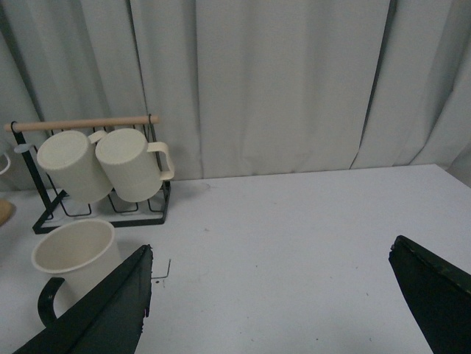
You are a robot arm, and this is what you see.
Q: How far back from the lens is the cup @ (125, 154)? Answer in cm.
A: It's roughly 42.2 cm from the lens.
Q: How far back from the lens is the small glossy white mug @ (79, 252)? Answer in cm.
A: It's roughly 40.5 cm from the lens.
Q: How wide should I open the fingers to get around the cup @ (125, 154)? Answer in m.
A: 0.099 m or so.
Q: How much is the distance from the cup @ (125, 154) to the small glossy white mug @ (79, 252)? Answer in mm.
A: My estimate is 151 mm.
